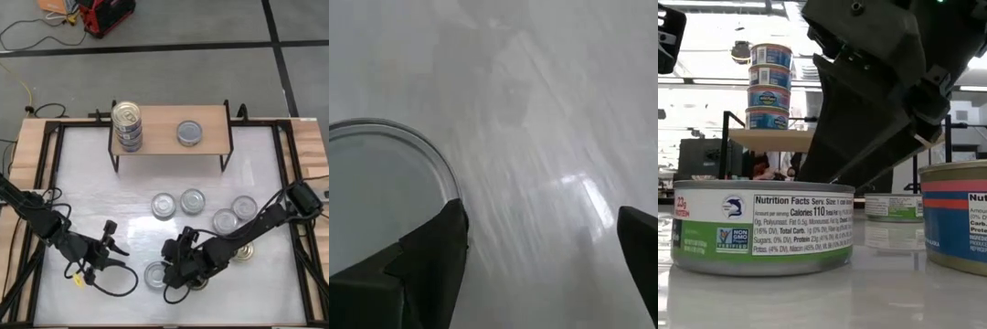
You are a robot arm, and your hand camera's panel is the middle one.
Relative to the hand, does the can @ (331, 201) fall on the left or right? Left
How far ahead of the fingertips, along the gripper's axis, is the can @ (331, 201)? 1.8 cm
